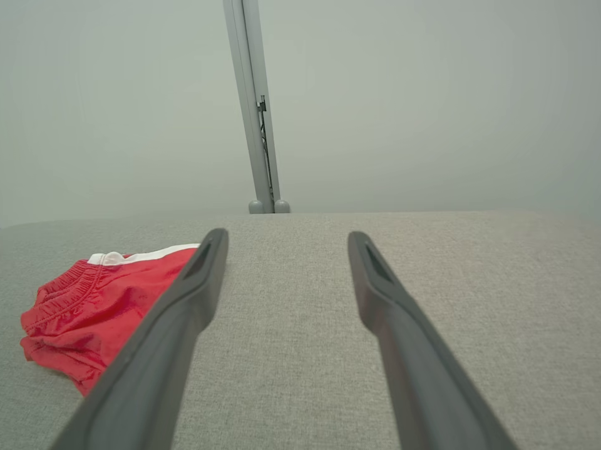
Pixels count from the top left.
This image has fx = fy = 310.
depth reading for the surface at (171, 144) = 0.74 metres
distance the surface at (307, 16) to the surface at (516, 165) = 0.53 metres
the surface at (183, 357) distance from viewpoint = 0.07 metres
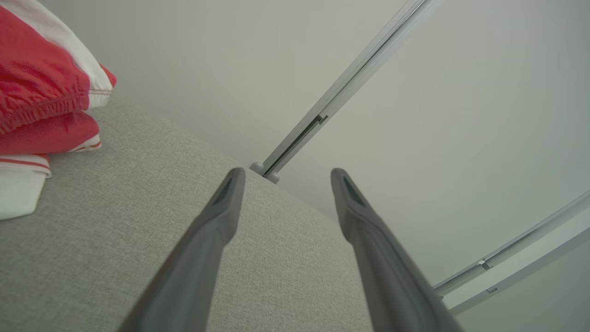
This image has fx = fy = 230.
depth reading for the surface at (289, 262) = 0.31 metres
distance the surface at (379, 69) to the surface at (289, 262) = 0.56 metres
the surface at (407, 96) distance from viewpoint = 0.67 metres
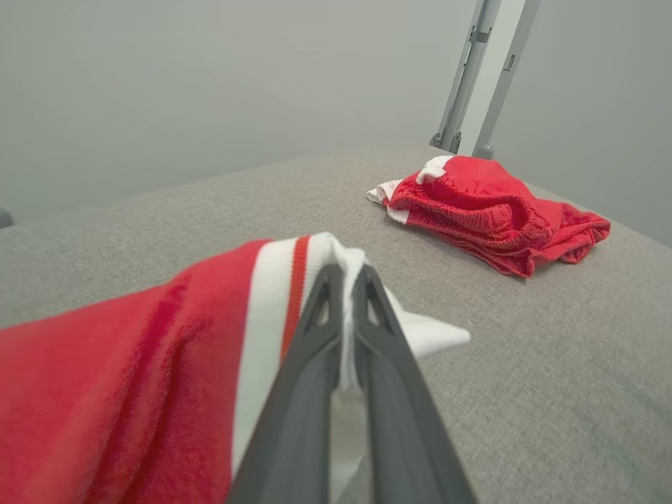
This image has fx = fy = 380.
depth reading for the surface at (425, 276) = 0.26 metres
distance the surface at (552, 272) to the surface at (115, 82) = 0.56 metres
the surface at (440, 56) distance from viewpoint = 0.89 metres
